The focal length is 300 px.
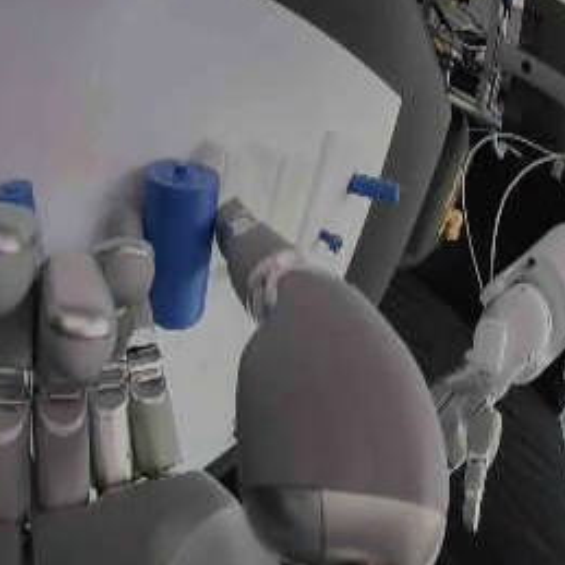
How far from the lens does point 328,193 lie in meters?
0.25

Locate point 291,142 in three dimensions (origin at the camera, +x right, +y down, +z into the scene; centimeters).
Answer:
(0.8, -7.1, 18.5)

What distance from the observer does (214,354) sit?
0.22 m

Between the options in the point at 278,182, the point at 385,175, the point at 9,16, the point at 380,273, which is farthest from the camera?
the point at 380,273

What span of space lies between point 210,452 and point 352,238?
26.5 centimetres

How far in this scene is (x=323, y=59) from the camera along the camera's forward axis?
0.588 feet

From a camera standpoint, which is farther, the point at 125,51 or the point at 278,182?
the point at 278,182

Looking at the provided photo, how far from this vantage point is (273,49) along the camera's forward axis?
0.14 m

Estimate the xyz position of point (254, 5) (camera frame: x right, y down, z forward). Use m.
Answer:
(-0.005, -0.108, 0.122)

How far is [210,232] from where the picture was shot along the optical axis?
12.6cm

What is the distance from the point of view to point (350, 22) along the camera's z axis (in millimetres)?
191

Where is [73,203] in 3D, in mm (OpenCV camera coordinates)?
(-79, -27, 92)

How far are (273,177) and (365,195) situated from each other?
11.1 centimetres

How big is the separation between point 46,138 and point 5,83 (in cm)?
2.2

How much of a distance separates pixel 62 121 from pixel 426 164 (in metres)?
0.63

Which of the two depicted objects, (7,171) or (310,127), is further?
(310,127)

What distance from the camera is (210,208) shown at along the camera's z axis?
0.388 feet

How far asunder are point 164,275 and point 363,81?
0.21 meters

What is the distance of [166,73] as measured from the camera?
10.3 centimetres

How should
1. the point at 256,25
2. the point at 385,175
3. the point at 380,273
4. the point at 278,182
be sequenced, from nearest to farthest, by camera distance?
the point at 256,25 → the point at 278,182 → the point at 385,175 → the point at 380,273

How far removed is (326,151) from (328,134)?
0.43 inches

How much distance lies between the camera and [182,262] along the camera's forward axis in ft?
0.40

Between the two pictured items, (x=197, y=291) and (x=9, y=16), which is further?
(x=197, y=291)
